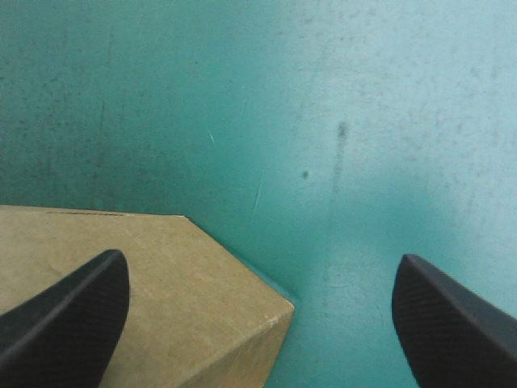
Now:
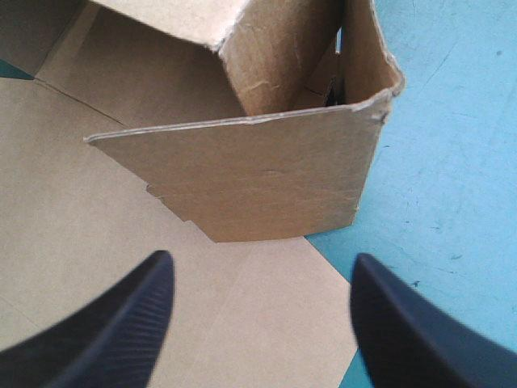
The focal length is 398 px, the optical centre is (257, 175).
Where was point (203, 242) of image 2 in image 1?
out of view
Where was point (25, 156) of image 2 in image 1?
out of view
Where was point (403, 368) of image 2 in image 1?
on the gripper
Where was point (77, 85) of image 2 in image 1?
out of view
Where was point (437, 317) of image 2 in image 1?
on the gripper
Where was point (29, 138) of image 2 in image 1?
out of view
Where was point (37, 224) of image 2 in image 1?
out of view
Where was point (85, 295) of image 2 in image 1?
out of view
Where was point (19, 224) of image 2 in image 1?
out of view
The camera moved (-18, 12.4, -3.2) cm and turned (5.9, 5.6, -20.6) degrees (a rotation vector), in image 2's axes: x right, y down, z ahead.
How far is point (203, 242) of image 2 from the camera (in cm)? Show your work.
In image 1: out of view, so can't triangulate
Depth ≈ 31.6 cm
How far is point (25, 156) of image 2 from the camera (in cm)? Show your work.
In image 1: out of view, so can't triangulate
Depth ≈ 36.7 cm
